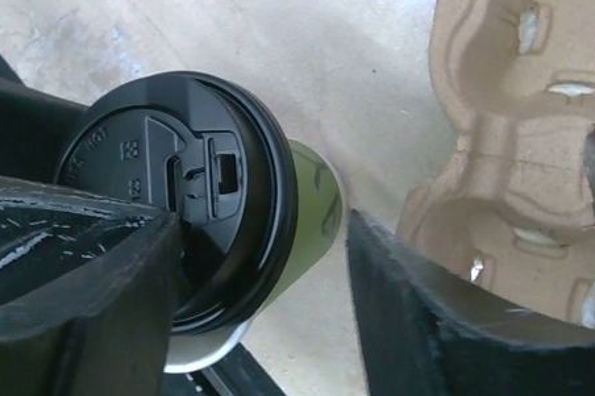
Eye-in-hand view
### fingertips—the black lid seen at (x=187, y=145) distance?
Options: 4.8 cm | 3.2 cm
3.2 cm

